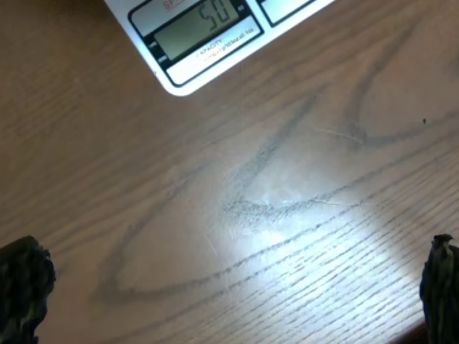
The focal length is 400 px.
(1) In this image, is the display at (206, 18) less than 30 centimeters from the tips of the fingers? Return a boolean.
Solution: True
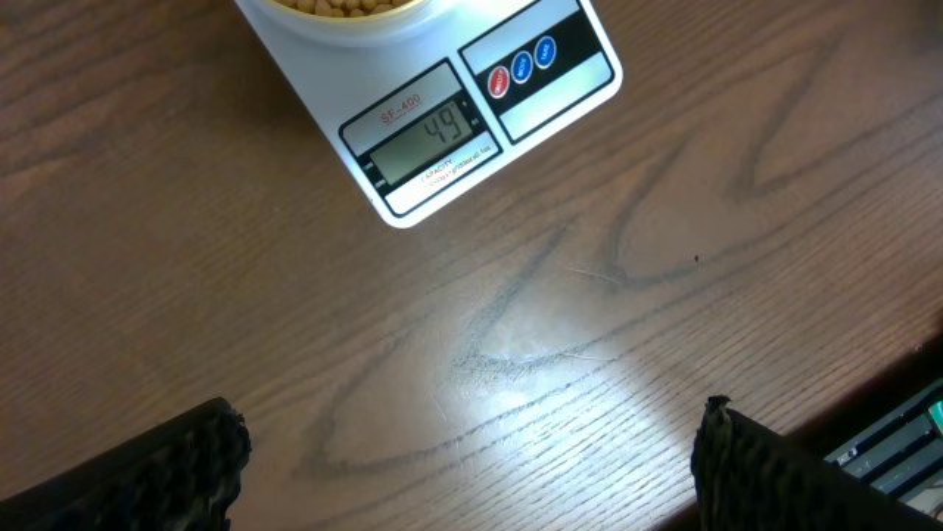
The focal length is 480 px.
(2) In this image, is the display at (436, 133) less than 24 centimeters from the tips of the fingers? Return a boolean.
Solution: True
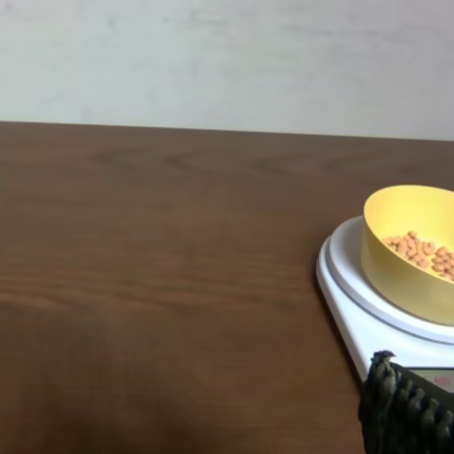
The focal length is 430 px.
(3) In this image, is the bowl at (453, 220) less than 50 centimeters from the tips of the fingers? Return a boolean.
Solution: True
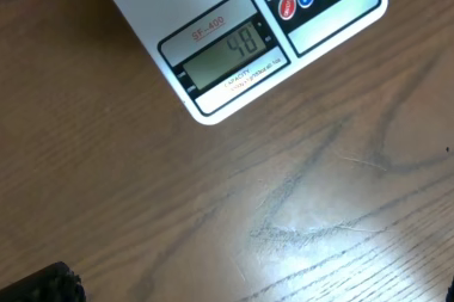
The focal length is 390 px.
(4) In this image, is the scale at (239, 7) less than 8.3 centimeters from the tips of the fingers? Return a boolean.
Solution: False
